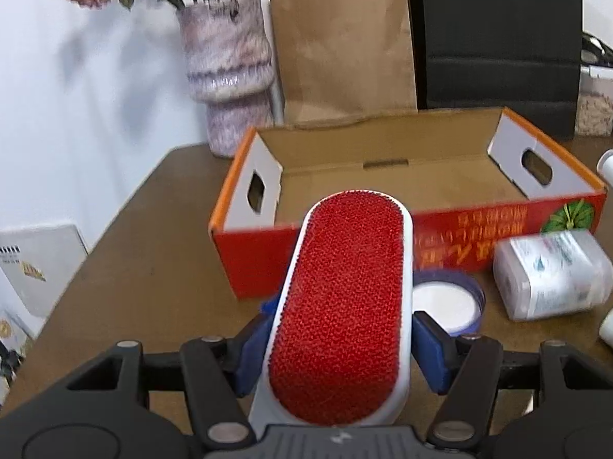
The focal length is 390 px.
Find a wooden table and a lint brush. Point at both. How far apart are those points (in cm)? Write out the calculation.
Wooden table: at (149, 242), depth ≈ 39.4 cm
Lint brush: at (345, 310), depth ≈ 14.1 cm
Offset in the image plane ≈ 21.7 cm
Depth offset = 39.4 − 14.1 = 25.3 cm
Straight-line distance = √(offset in the image plane² + depth offset²) = √(21.7² + 25.3²) = 33.3 cm
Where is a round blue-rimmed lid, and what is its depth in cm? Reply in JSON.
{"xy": [447, 299], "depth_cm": 28.4}
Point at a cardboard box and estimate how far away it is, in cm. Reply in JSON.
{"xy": [396, 174], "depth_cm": 47.0}
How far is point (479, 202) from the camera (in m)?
0.40
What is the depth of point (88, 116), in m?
0.63
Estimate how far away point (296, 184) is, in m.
0.47
